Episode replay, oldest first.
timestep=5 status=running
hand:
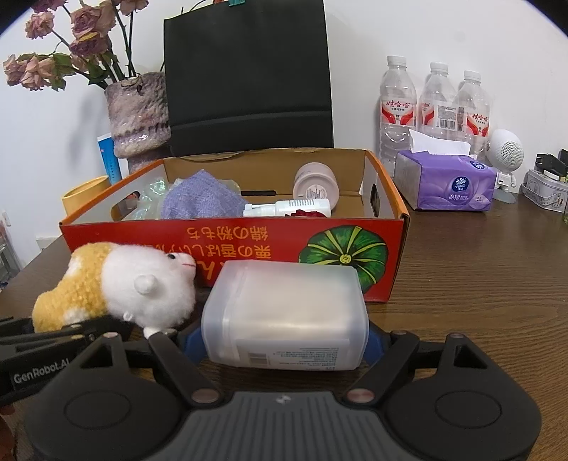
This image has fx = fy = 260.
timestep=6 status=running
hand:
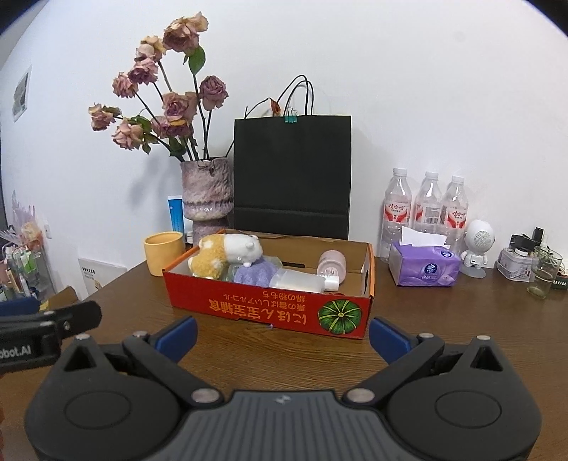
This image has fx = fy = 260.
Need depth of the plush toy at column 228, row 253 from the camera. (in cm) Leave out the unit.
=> 47.3
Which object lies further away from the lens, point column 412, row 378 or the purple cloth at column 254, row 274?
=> purple cloth at column 254, row 274
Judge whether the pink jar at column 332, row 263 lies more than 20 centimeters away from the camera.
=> yes
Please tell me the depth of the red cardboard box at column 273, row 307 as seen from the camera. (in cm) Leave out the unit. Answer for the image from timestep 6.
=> 37.0
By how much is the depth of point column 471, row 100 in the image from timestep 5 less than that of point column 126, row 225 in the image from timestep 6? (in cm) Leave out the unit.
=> 57.3
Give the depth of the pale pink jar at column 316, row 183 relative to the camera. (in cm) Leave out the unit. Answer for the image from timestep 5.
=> 30.0
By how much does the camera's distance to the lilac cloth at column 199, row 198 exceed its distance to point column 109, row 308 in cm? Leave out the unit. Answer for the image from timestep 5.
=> 12.6
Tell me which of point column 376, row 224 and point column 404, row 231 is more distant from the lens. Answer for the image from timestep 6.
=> point column 376, row 224
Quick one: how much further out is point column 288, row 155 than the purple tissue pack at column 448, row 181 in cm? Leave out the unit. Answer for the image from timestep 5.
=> 6.4
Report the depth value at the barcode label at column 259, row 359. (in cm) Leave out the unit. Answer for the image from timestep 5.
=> 11.2
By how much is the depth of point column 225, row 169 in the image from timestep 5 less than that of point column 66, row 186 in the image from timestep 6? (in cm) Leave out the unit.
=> 54.0
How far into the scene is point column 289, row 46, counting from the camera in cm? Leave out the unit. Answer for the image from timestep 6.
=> 50.9
